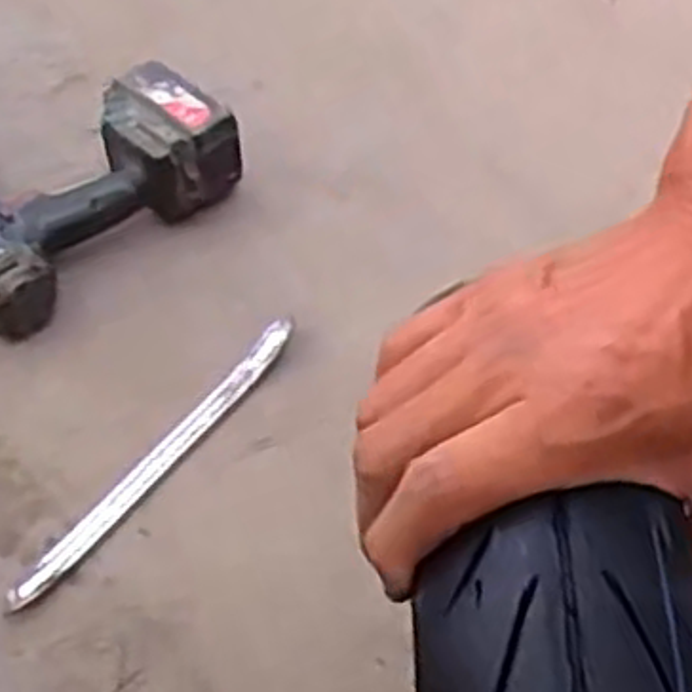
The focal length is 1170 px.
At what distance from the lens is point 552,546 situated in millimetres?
324

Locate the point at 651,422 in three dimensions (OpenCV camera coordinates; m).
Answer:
(0.085, 0.021, 0.326)

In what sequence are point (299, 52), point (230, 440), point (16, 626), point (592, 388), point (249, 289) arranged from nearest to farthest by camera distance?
point (592, 388) → point (16, 626) → point (230, 440) → point (249, 289) → point (299, 52)

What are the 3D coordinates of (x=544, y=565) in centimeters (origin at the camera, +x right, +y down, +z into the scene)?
(5.5, 6.0, 32.2)

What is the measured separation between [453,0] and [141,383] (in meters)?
0.540

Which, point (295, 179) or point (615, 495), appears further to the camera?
point (295, 179)

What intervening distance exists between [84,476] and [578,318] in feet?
1.706

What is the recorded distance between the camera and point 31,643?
2.294 feet

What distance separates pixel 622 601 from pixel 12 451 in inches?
21.99

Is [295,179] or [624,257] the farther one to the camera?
[295,179]

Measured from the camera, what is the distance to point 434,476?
329 mm

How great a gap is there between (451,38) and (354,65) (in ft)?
0.383

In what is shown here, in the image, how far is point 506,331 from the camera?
343mm

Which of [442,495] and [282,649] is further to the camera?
[282,649]

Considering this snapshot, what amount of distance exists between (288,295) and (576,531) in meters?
0.585

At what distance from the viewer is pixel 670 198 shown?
365 millimetres

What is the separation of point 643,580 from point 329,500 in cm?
47.9

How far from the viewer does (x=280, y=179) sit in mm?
963

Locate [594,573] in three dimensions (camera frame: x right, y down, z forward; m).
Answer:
(0.068, 0.062, 0.320)

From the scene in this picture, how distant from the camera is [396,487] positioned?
339 mm

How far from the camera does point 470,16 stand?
3.720 ft

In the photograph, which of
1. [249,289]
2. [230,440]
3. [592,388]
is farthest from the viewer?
[249,289]

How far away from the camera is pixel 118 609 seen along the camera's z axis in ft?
2.367
